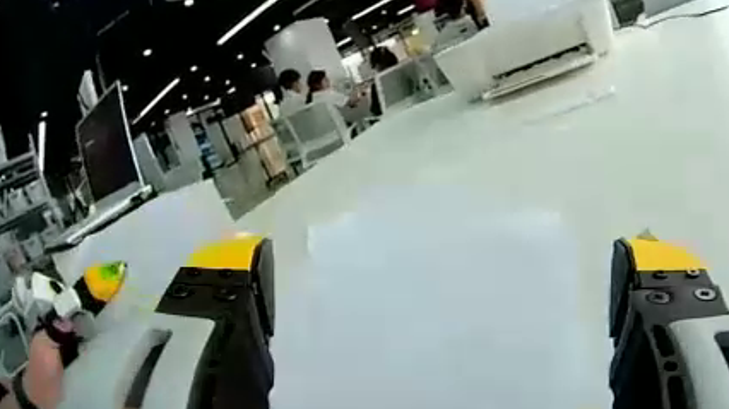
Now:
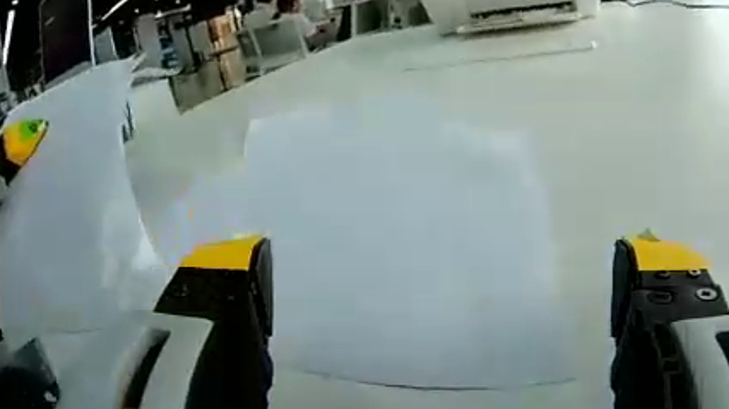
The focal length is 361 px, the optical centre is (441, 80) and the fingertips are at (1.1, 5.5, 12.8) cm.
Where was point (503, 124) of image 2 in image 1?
[540, 192]
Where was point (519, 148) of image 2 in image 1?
[554, 221]
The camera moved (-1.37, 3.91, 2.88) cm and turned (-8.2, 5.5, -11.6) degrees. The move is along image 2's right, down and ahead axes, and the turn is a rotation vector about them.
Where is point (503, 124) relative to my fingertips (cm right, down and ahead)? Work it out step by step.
Match in image 1: (540, 192)
Lens distortion: too large to triangulate
Depth by eye ~ 28.9 cm
Right of the camera ~ 5.1 cm
Down from the camera ~ 3.6 cm
Offset = (right, down, depth) - fingertips = (5.1, 3.6, 28.9) - (1.1, 5.5, 12.8) = (4.0, -1.9, 16.1) cm
Between the fingers? no
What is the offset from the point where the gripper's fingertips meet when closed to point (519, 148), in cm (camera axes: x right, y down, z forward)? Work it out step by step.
Match in image 1: (554, 221)
Lens distortion: too large to triangulate
Depth by eye ~ 24.2 cm
Right of the camera ~ 5.4 cm
Down from the camera ~ 4.7 cm
Offset = (right, down, depth) - fingertips = (5.4, 4.7, 24.2) - (1.1, 5.5, 12.8) = (4.3, -0.8, 11.4) cm
Between the fingers? no
